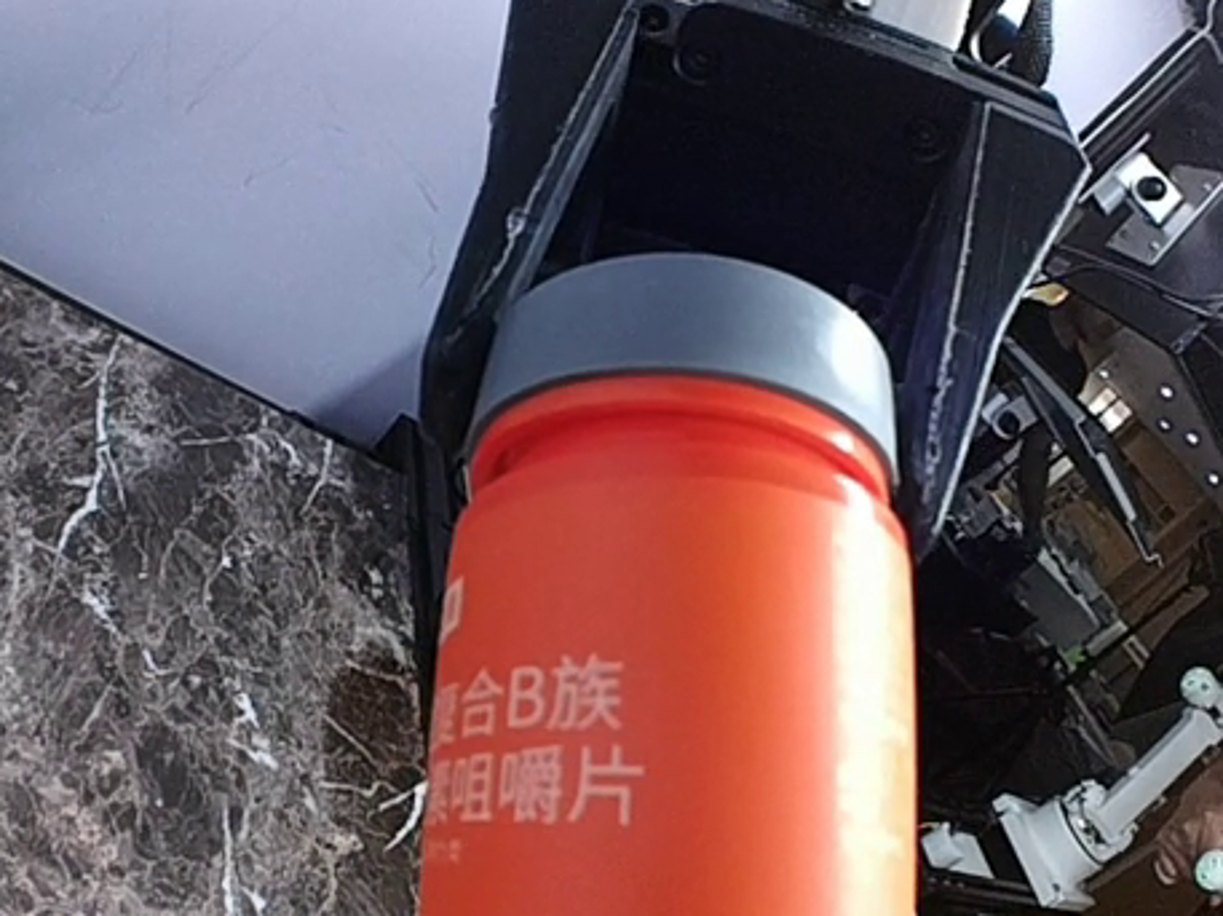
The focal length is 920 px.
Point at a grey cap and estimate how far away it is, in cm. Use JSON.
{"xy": [665, 312], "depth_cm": 8.8}
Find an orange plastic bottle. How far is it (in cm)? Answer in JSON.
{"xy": [670, 847], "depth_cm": 6.8}
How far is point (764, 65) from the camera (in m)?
0.143
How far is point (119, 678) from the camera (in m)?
0.376
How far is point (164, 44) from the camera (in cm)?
48.6
